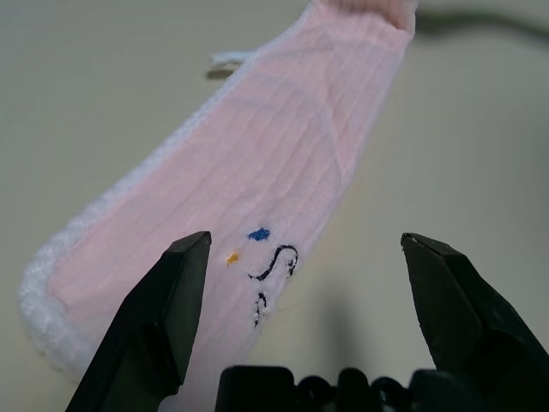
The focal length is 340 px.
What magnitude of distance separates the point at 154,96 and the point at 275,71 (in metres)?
0.099

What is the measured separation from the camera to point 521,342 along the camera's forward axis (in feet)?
0.227

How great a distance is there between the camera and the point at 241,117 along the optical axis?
0.797ft

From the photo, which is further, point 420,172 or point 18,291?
point 420,172

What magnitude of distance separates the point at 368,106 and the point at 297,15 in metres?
0.179

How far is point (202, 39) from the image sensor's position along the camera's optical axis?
1.071 ft

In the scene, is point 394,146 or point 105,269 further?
point 394,146

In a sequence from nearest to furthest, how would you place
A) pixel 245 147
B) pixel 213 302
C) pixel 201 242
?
pixel 201 242 → pixel 213 302 → pixel 245 147

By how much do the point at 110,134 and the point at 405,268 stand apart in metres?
0.208

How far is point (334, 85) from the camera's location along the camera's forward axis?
281 mm

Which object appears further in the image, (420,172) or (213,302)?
(420,172)

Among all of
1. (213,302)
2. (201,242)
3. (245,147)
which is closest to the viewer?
(201,242)

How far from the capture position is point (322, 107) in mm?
255

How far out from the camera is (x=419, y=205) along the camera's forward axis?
8.38 inches

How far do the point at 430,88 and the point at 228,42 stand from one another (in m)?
0.194

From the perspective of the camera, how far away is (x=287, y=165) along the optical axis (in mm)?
217

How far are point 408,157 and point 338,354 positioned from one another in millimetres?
151

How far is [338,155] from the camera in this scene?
22.9 centimetres

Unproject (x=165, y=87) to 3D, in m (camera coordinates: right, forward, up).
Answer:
(-0.087, 0.272, 0.100)

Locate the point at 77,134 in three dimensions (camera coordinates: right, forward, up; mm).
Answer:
(-134, 230, 53)

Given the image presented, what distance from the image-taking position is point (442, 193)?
0.724 feet

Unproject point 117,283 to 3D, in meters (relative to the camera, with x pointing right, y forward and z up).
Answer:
(-0.075, 0.164, -0.035)

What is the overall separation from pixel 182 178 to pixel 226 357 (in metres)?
0.109
